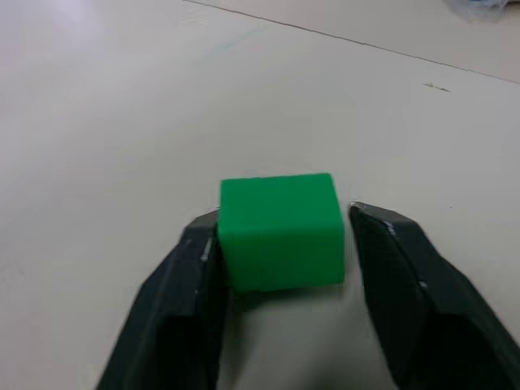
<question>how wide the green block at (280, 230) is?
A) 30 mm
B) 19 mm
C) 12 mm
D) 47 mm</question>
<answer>A) 30 mm</answer>
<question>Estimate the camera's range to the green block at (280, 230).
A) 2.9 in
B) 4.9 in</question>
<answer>A) 2.9 in</answer>
